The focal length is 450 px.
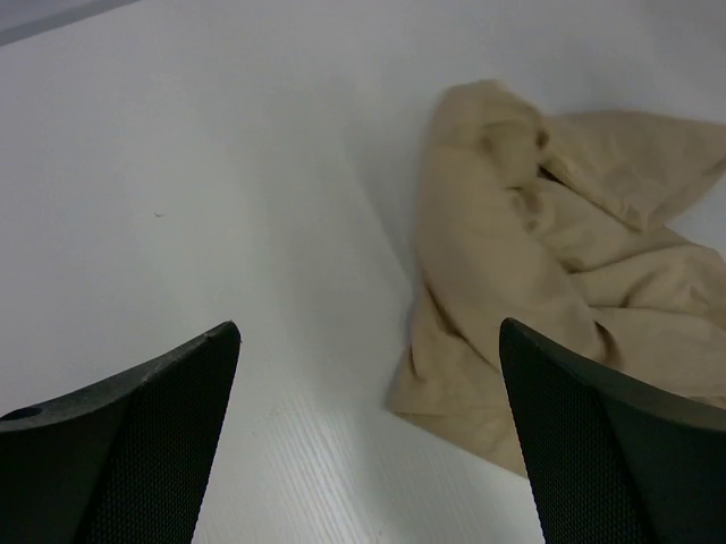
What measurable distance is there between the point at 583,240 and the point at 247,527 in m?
0.354

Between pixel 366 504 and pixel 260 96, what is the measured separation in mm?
363

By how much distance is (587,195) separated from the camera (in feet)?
1.262

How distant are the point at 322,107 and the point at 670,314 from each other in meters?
0.347

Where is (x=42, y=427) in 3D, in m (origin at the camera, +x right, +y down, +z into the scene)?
(-0.047, 0.022, 0.063)

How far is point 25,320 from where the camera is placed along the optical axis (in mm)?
361

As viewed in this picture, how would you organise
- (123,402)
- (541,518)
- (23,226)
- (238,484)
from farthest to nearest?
1. (23,226)
2. (238,484)
3. (541,518)
4. (123,402)

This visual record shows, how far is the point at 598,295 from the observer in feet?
1.190

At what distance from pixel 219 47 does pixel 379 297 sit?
0.944 ft

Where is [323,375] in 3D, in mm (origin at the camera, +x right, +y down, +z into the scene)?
(-36, 82, 357)

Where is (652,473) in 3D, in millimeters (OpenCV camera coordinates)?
(43, 30, 67)

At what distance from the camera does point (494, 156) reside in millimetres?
370

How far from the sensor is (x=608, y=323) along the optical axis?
1.134 ft

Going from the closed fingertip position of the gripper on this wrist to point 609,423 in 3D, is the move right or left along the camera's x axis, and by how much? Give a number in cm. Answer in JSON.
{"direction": "right", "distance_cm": 4.5}

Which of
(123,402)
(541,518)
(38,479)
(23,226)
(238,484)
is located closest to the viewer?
(38,479)

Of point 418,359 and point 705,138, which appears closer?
point 418,359

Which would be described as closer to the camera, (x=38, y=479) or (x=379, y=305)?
(x=38, y=479)

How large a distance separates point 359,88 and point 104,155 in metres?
0.239

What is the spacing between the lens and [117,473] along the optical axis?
78 mm

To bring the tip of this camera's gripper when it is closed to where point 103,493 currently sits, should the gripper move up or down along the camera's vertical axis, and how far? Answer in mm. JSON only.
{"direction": "down", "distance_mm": 19}

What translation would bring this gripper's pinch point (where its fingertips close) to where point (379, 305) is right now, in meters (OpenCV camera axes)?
(0.010, 0.008, 0.221)

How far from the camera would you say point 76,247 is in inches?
14.79

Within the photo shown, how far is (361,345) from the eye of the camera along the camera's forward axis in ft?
1.190

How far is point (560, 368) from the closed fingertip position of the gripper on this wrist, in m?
0.067

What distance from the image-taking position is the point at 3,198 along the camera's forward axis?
0.385m

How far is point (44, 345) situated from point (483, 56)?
1.528ft

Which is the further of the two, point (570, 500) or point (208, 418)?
point (208, 418)
